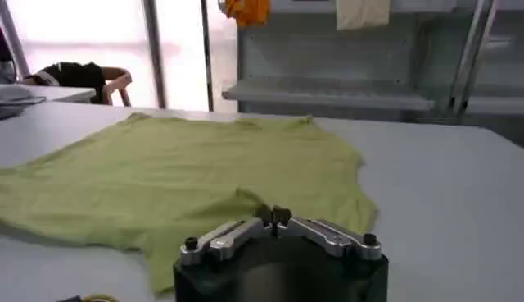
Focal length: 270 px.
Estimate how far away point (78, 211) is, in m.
0.31
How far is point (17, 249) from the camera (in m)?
0.26
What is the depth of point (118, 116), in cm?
68.7
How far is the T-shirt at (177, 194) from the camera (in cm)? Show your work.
True size ≈ 45.3 cm
Edge pixels: (40, 235), (348, 144)
Size in pixels = sqrt((348 - 40)^2 + (235 - 144)^2) = 321 px
Distance = focal length * true size / size in pixels = 270 * 45.3 / 321 = 38.1 cm
